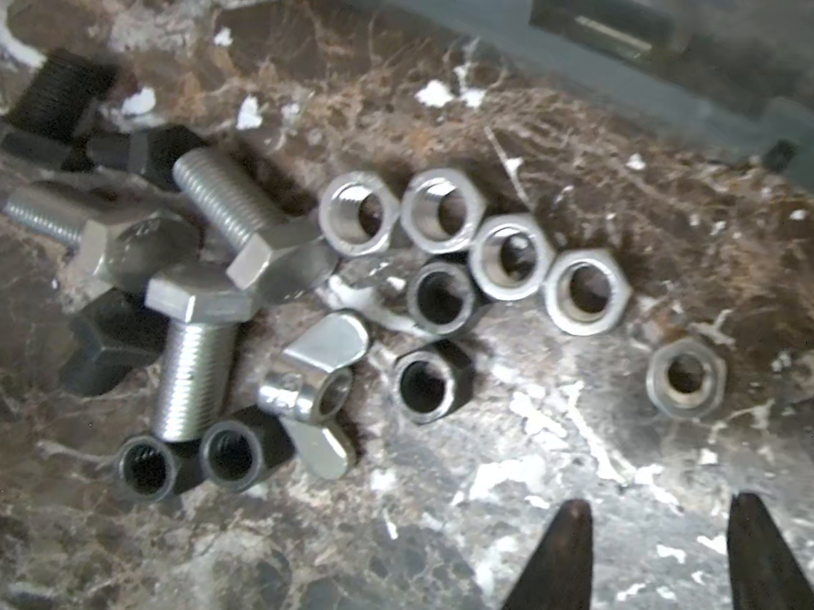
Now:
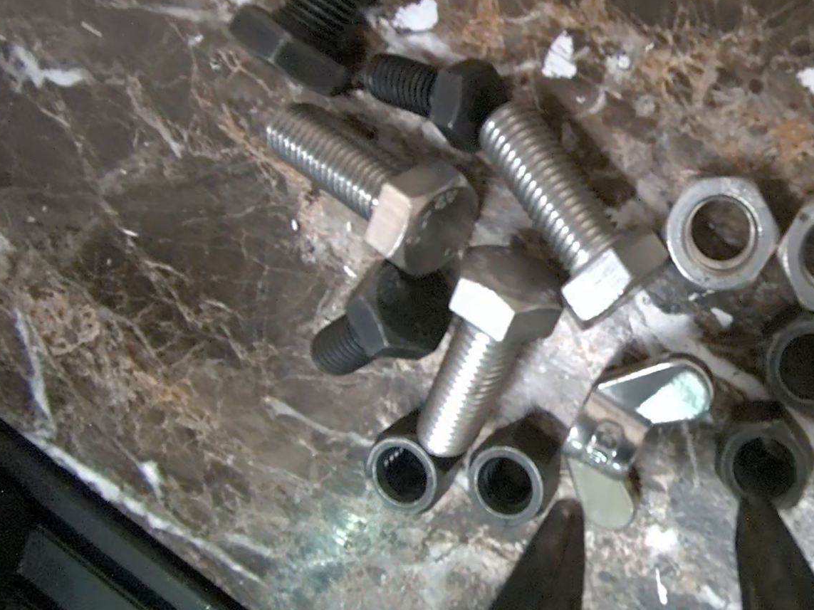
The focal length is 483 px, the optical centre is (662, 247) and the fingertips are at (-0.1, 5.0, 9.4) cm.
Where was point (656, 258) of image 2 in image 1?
[308, 238]
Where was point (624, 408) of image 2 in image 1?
[305, 363]
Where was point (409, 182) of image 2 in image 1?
[110, 217]
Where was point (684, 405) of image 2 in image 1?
[349, 348]
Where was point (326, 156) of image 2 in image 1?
[53, 214]
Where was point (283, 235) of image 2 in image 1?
[45, 295]
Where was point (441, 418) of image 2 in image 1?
[170, 407]
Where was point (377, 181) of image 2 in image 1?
[83, 221]
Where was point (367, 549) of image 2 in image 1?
[140, 562]
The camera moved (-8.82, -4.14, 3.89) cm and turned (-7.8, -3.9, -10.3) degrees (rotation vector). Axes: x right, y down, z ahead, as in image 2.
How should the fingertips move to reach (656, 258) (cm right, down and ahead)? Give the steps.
Match in image 1: (308, 238)
Lens distortion: small
Corrected for the turn = (308, 238) rotated by (7.8, 3.9, 10.3) degrees = (362, 115)
Disparity in x = 362 - 656 = -294 px
Pixels from centre = 362 - 662 = -300 px
Depth = (focal length · move right - pixels from centre · move ahead) / disparity = (483 · (-8.82) - (-300) · 3.89) / (-294) = (-4260.06 - (-1167)) / (-294) = -3093.06 / (-294) = 10.5 cm
Right of the camera = (x - centre x) · depth / focal length = (656 - 662) · 10.5 / 483 = -0.1 cm
Down from the camera = (y - centre y) · depth / focal length = (258 - 247) · 10.5 / 483 = 0.2 cm
Offset = (right, down, depth) - fingertips = (-0.1, 0.2, 10.5) - (-0.1, 5.0, 9.4) = (0.0, -4.8, 1.1) cm
Between the fingers? no
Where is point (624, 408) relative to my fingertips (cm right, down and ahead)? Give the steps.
Match in image 1: (305, 363)
Lens distortion: small
Corrected for the turn = (305, 363) rotated by (7.8, 3.9, 10.3) degrees = (350, 233)
Disparity in x = 350 - 624 = -274 px
Pixels from centre = 350 - 662 = -312 px
Depth = (focal length · move right - pixels from centre · move ahead) / disparity = (483 · (-8.82) - (-312) · 3.89) / (-274) = (-4260.06 - (-1213.68)) / (-274) = -3046.38 / (-274) = 11.1 cm
Right of the camera ≈ -0.9 cm
Down from the camera ≈ 3.5 cm
Offset = (right, down, depth) - fingertips = (-0.9, 3.5, 11.1) - (-0.1, 5.0, 9.4) = (-0.8, -1.5, 1.7) cm
Between the fingers? no
